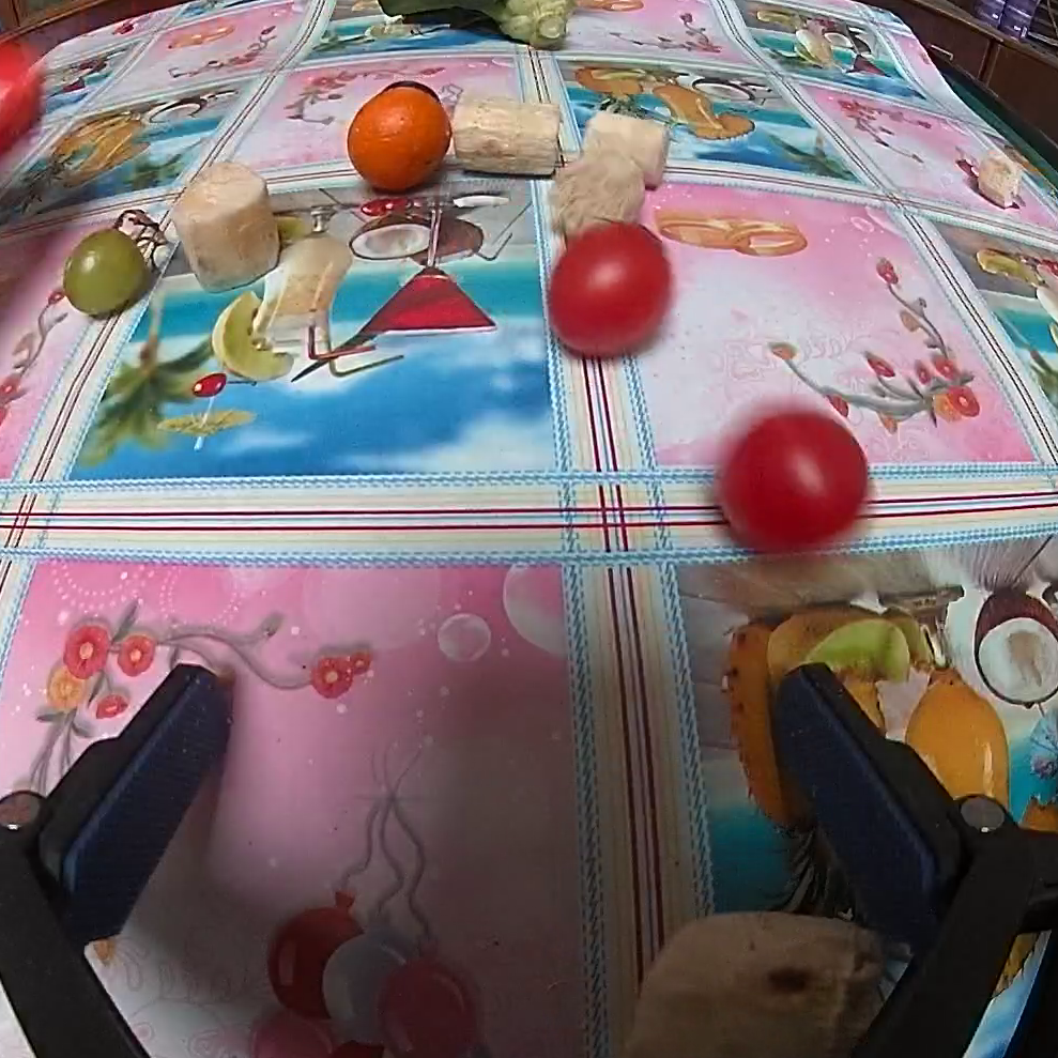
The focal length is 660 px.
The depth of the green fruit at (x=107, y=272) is one hundred sixty-four millimetres.
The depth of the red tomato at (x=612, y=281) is one hundred forty millimetres.
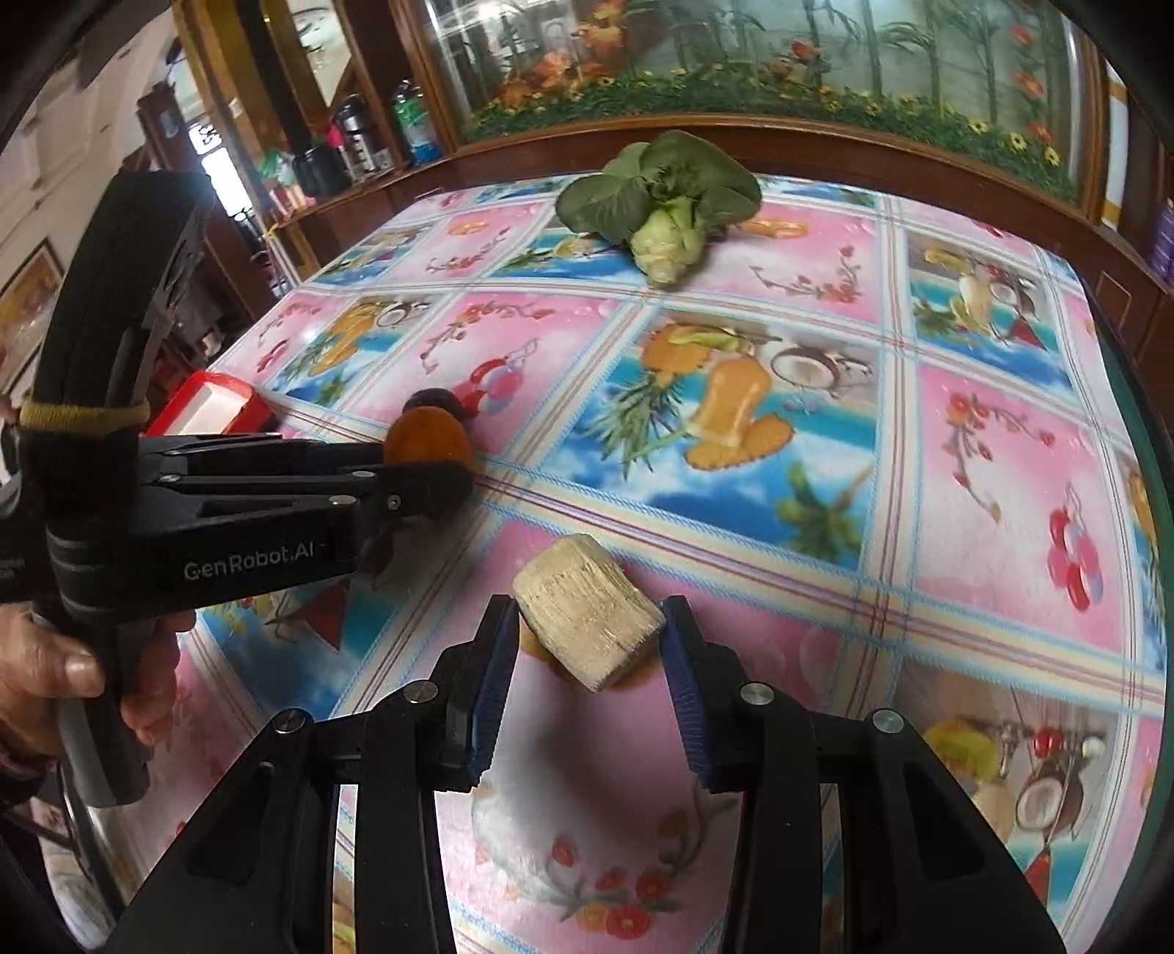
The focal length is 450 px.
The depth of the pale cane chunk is one hundred seven millimetres.
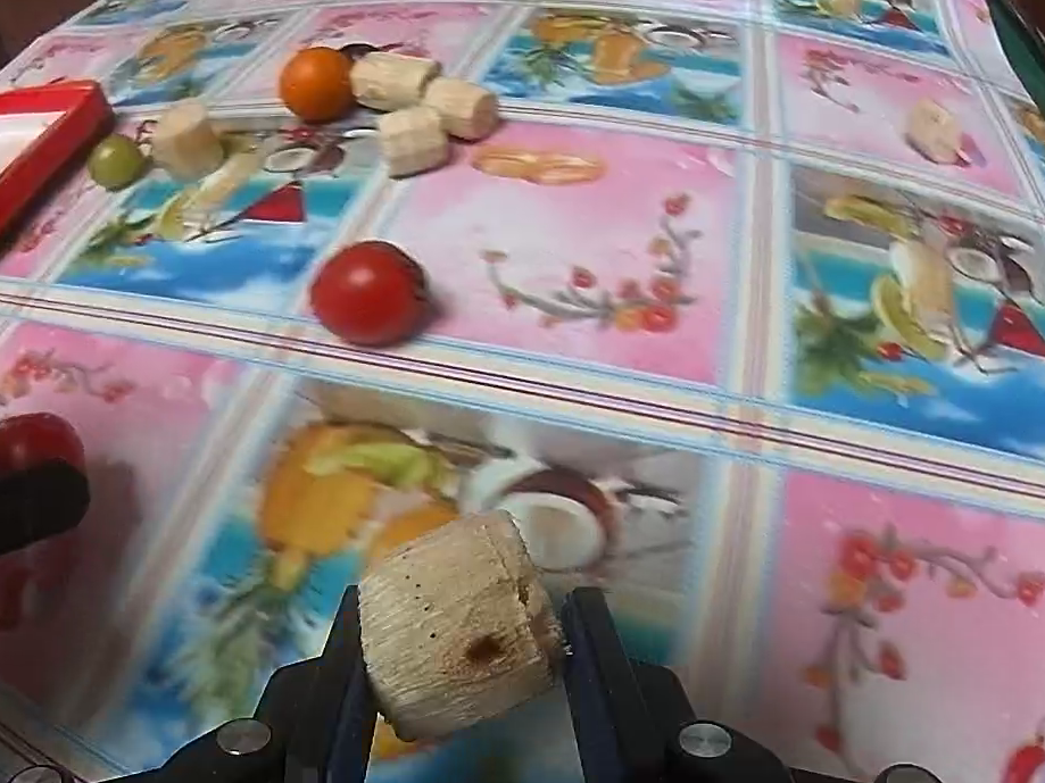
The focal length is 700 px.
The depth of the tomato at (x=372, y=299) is one hundred ninety-five millimetres.
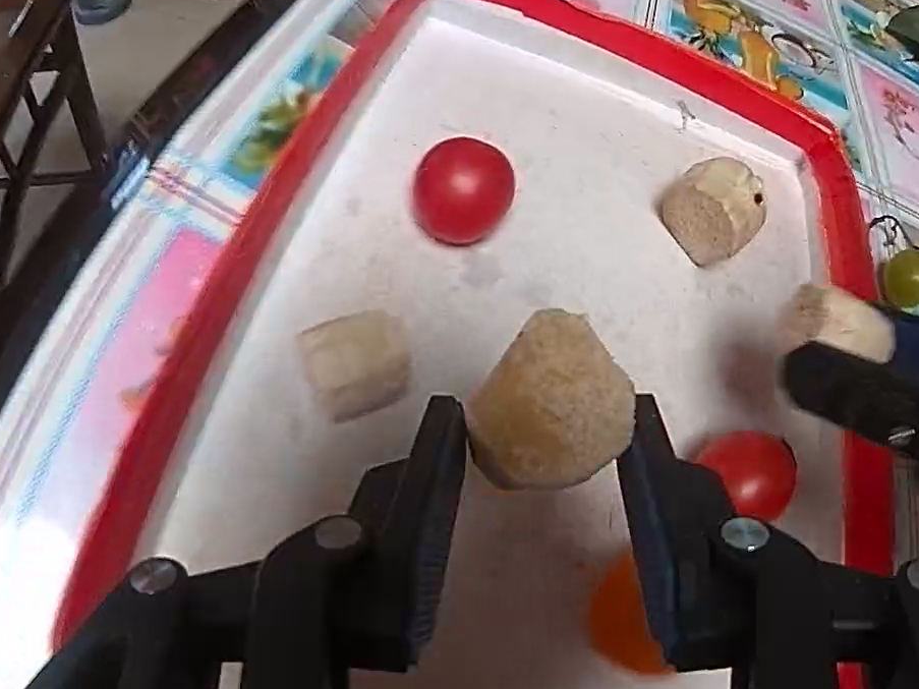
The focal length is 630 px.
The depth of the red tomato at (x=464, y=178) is one hundred eighty millimetres.
